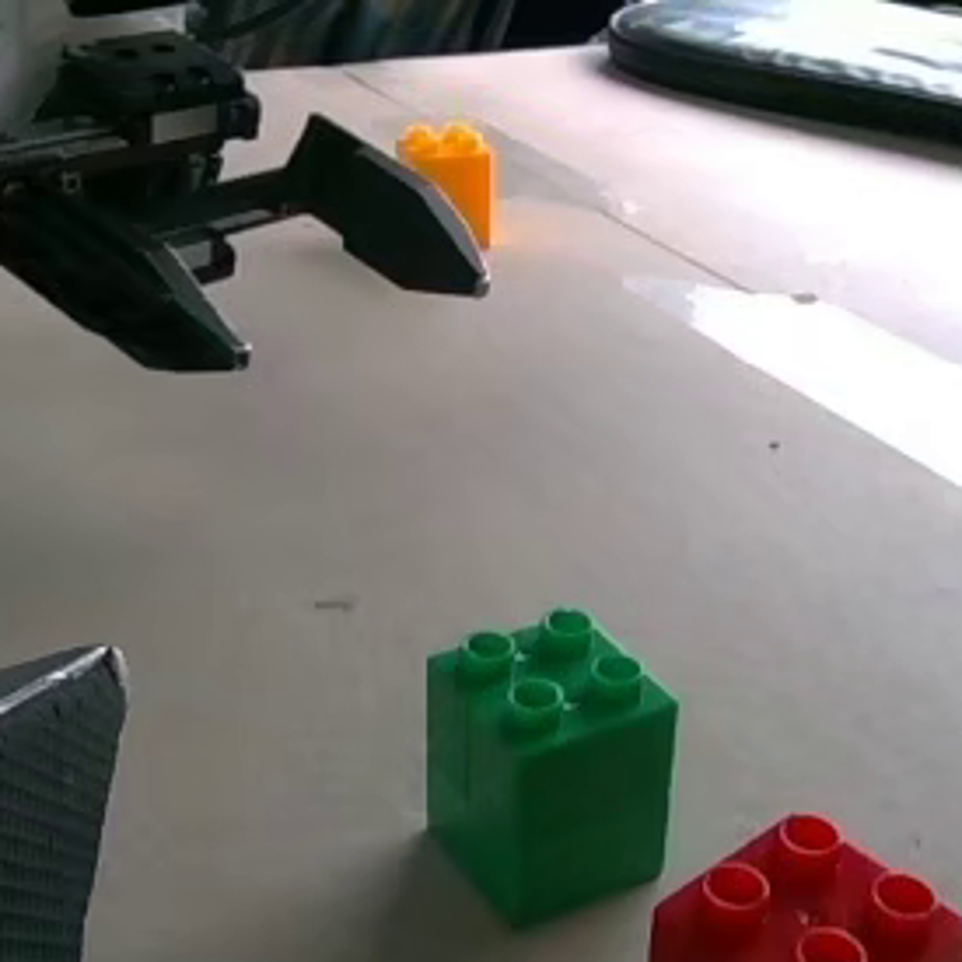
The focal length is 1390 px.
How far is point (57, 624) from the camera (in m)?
0.31
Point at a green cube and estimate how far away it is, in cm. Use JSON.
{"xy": [547, 722], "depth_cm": 21.9}
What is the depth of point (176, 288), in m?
0.30
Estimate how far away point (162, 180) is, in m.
0.34
